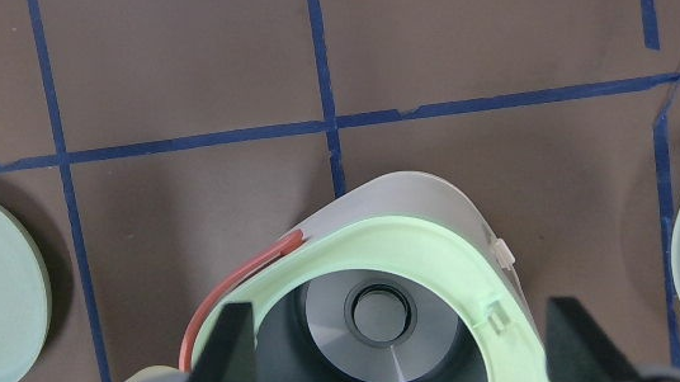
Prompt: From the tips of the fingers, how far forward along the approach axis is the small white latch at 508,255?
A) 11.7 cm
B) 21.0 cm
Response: B

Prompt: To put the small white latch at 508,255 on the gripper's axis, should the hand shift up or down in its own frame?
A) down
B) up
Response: A

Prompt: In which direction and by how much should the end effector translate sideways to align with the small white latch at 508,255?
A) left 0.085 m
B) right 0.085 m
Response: B

